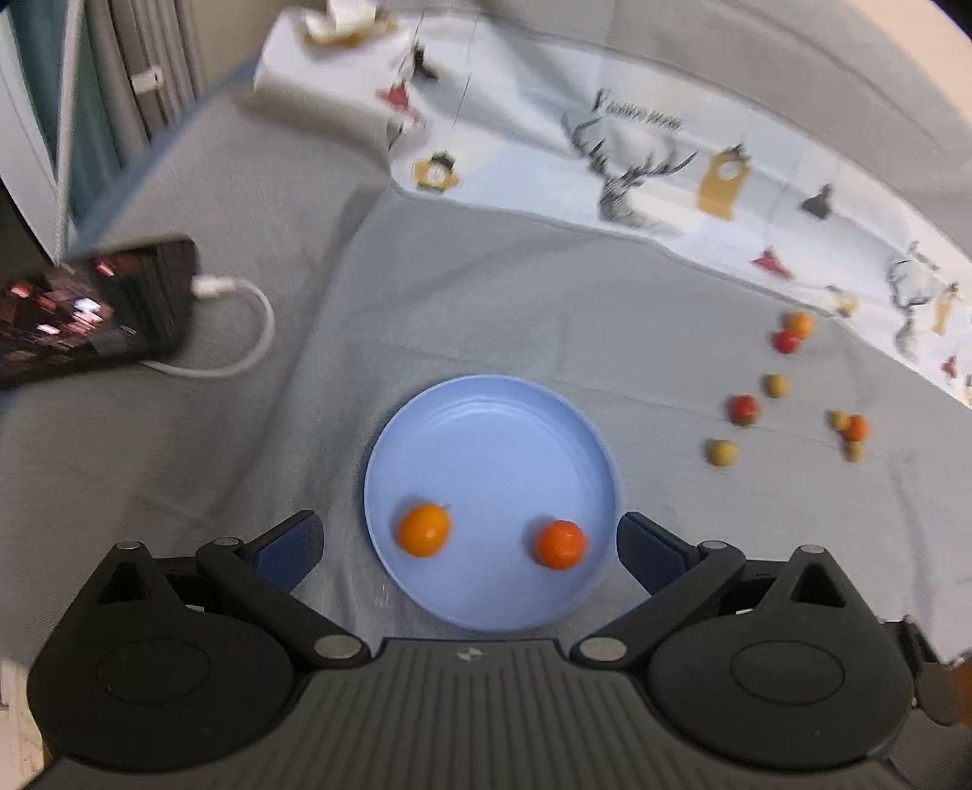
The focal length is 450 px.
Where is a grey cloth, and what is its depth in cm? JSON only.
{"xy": [403, 300], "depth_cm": 40.1}
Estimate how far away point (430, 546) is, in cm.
29.7
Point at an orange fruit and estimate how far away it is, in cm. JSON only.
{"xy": [423, 530], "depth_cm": 29.5}
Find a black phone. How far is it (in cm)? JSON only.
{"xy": [106, 308], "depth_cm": 17.6}
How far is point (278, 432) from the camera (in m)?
0.31
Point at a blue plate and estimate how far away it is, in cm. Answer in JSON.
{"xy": [501, 451], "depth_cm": 35.1}
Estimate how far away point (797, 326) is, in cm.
45.3
